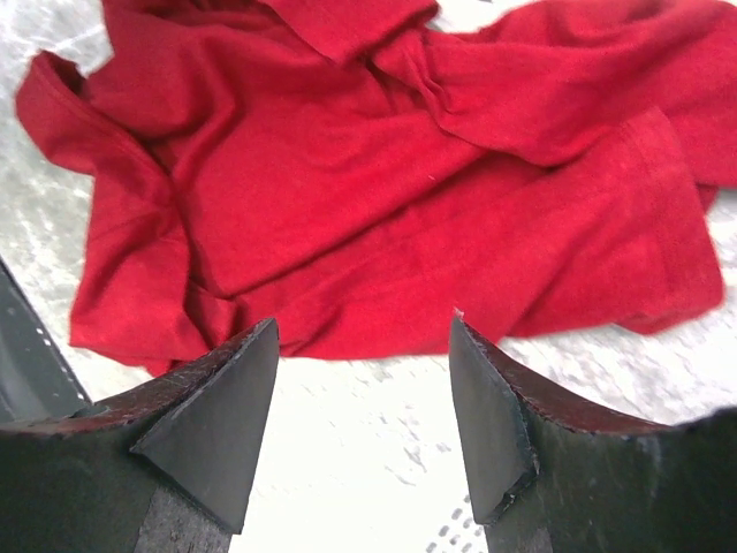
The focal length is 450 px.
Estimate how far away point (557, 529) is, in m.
0.064
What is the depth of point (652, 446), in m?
0.042
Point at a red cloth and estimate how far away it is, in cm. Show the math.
Location: (351, 173)
Opposite edges: (96, 187), (714, 187)
Size in pixels = 714 - 96 = 618 px
True size ~ 39.1 cm
Depth = focal length * true size / size in pixels = 450 * 39.1 / 618 = 28.5 cm
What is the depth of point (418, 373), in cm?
32.0
